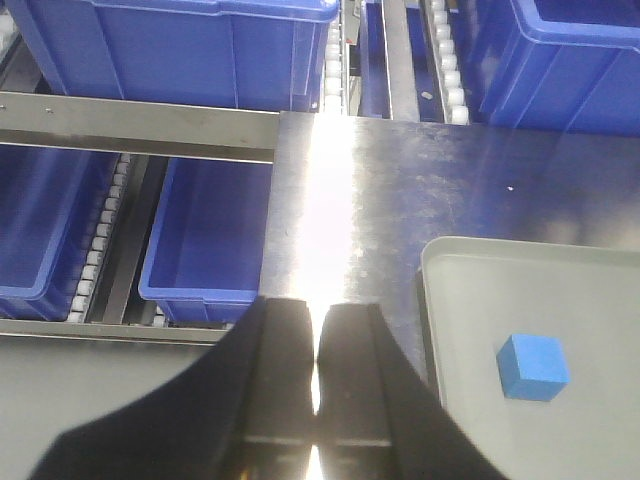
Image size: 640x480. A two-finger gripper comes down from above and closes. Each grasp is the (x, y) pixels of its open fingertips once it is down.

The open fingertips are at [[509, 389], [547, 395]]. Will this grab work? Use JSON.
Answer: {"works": false, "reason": "too_narrow"}

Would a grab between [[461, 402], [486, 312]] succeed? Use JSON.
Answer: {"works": false, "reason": "slips"}

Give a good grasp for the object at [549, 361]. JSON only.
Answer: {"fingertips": [[521, 430], [535, 330]]}

